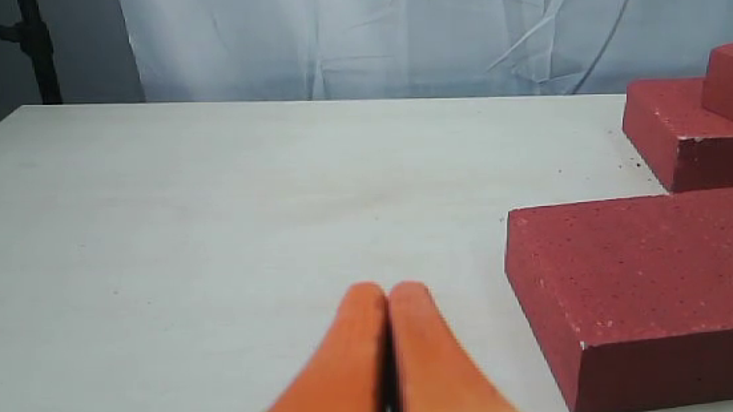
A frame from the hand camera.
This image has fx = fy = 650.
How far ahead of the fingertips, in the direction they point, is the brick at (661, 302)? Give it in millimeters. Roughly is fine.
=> 181 millimeters
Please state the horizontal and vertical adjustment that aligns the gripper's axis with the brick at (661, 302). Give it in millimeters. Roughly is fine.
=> Right 138 millimeters, down 109 millimeters
